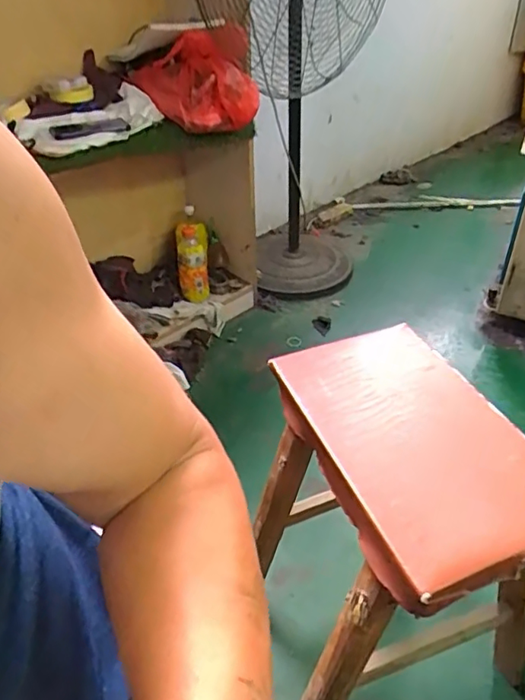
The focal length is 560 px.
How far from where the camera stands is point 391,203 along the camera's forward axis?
2566 millimetres

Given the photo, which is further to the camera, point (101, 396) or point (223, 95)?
point (223, 95)

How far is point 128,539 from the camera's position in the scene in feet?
0.957

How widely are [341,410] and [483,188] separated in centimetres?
223.0

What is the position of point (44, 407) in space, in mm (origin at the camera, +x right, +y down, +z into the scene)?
(-90, 24, 233)

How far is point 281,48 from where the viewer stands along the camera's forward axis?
148.1cm

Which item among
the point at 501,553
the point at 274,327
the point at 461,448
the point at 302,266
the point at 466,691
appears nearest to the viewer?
the point at 501,553

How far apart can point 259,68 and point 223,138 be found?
1.053ft

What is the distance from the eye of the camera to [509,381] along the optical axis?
5.157ft

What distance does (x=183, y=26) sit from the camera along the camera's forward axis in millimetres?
1341

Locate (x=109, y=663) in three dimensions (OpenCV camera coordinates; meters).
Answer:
(-0.105, 0.215, 0.385)

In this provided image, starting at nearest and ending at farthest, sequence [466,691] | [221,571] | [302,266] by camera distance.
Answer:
[221,571]
[466,691]
[302,266]

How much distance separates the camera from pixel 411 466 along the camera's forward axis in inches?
24.14

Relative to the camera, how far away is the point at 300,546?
1.091 meters

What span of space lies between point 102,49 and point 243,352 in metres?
0.897

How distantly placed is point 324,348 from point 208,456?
1.628 feet

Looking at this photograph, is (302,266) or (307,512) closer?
(307,512)

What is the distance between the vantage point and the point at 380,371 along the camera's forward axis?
2.483 ft

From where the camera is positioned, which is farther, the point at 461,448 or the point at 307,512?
the point at 307,512

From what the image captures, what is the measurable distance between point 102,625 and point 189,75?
4.061 ft

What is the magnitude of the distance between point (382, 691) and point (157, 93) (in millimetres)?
1347

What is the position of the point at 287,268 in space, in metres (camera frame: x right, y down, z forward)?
(0.089, -0.294, 2.014)

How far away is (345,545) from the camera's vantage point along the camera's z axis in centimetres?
106.9
